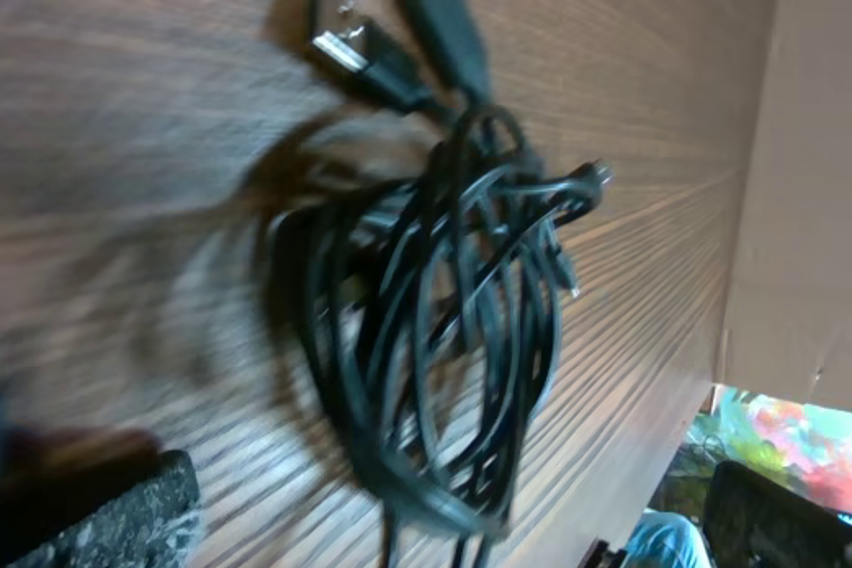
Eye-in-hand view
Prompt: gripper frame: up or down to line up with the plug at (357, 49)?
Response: Move up.

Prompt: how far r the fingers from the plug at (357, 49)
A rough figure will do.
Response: The plug at (357, 49) is 9 cm away.

